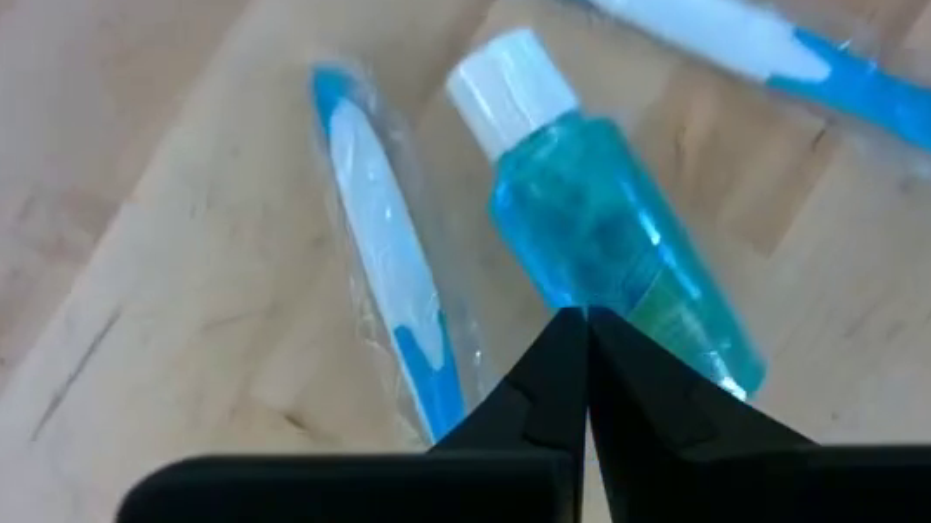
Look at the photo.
Operator: Is it an upward or downward move in the gripper's image to point at the white cap? Use a full sentence.
Robot: To line up on the white cap, the camera view shows the gripper should go up.
Operator: Check the wrist cam and decide if the hand goes up or down to aim at the small bottle. Use a full sentence.
Robot: In my own camera frame, to point at the small bottle I have to go up.
Operator: how much to nudge the hand left or right for the white cap
Use m. Use a full sentence.
Robot: Measured left/right from the fingertips, the white cap sits 0.016 m left.
